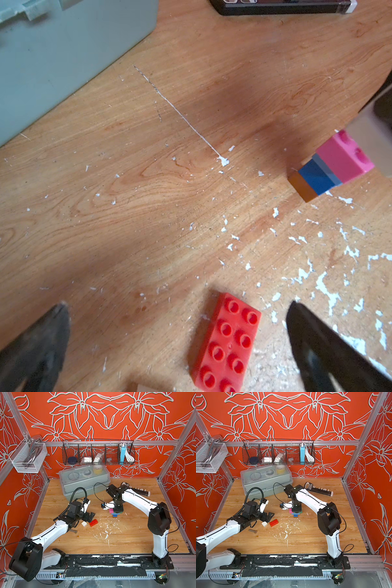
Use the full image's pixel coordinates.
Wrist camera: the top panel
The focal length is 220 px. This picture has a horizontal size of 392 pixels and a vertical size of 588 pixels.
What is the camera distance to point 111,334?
6.88 inches

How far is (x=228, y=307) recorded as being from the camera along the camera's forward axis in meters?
0.18

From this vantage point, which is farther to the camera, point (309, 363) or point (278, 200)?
point (278, 200)

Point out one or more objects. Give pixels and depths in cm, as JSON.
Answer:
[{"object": "flat red studded plastic brick", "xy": [227, 342], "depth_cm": 17.5}]

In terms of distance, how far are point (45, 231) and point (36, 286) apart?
44 mm

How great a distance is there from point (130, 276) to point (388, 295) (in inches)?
9.87

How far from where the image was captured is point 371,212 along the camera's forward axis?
27.1 cm

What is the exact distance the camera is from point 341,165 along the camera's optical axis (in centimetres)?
19.6

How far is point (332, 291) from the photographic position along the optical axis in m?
0.23

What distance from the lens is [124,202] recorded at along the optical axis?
8.52 inches

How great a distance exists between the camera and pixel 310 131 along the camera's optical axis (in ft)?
0.99

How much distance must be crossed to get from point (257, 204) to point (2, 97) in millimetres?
261

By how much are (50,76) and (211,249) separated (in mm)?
227

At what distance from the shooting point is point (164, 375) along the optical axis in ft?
0.57

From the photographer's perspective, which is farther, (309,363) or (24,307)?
(24,307)

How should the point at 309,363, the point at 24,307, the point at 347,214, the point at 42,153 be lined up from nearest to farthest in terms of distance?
the point at 309,363
the point at 24,307
the point at 42,153
the point at 347,214

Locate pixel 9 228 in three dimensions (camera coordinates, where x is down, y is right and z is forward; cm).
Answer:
(2.8, -17.0, 18.5)

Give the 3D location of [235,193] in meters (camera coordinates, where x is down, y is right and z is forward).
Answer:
(-0.003, 0.042, 0.245)
